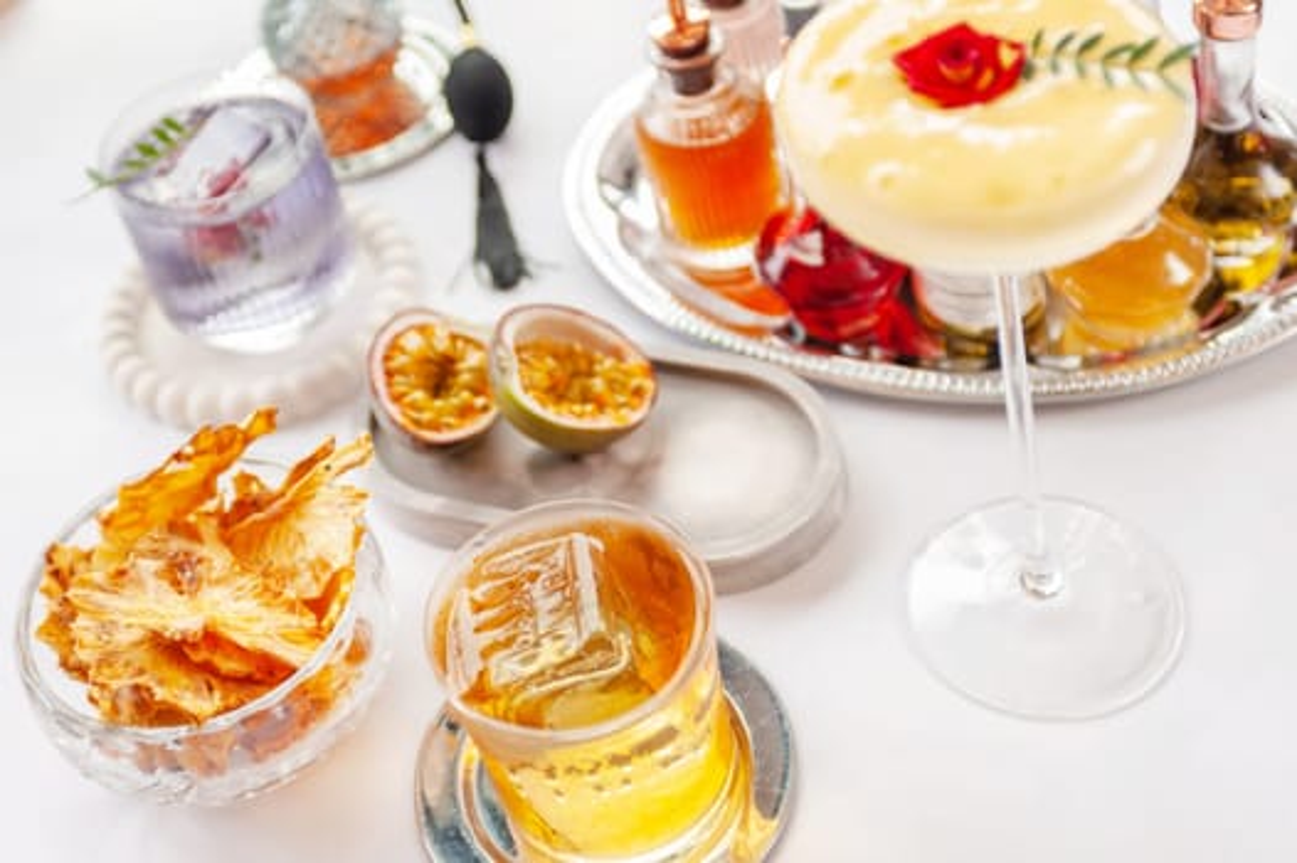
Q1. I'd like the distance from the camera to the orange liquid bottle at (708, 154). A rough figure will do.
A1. About 100 centimeters.

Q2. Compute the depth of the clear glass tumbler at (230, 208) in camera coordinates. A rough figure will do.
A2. Close to 98 centimeters.

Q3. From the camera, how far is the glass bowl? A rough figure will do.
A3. Depth: 84 centimeters.

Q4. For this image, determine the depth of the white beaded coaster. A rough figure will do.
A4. 101 centimeters or so.

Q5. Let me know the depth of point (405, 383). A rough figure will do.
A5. Looks like 96 centimeters.

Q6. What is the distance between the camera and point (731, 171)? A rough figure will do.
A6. Looks like 101 centimeters.

